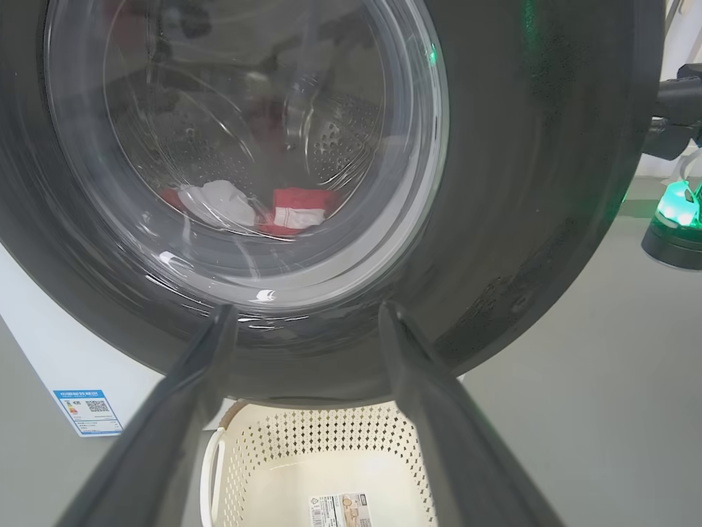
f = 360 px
Q: Depth to the basket located at column 278, row 454, please.
1) 0.363 m
2) 0.517 m
A: 2
Q: What's the z-distance of the surface at column 612, row 244 from the camera?
1) 0.480 m
2) 1.154 m
3) 0.744 m
A: 2
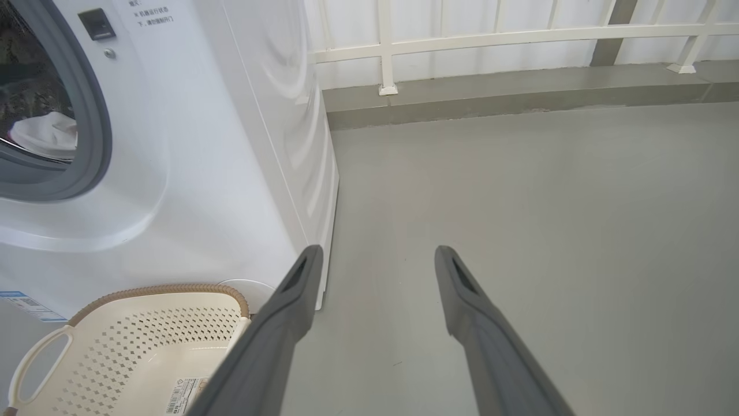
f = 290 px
Q: Depth to the surface at column 526, row 145, please.
1) 1.798 m
2) 0.823 m
3) 0.172 m
4) 0.377 m
A: 2
Q: What's the z-distance of the basket located at column 156, row 289 from the camera?
1) 0.627 m
2) 0.425 m
A: 2
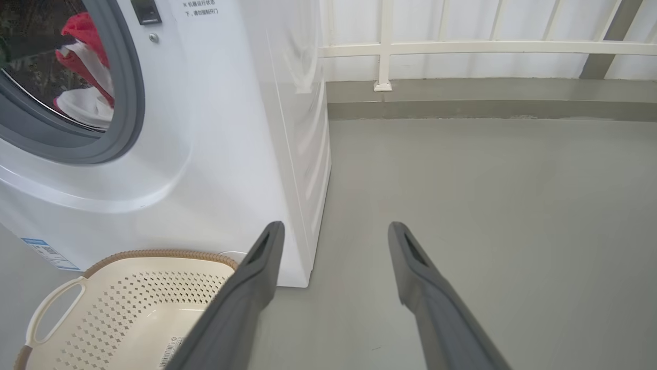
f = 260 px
Q: Depth to the washing machine located at column 227, row 128, please.
1) 1.118 m
2) 0.272 m
3) 0.552 m
A: 2
Q: What's the z-distance of the surface at column 549, row 129 from the camera?
1) 0.867 m
2) 0.601 m
A: 1
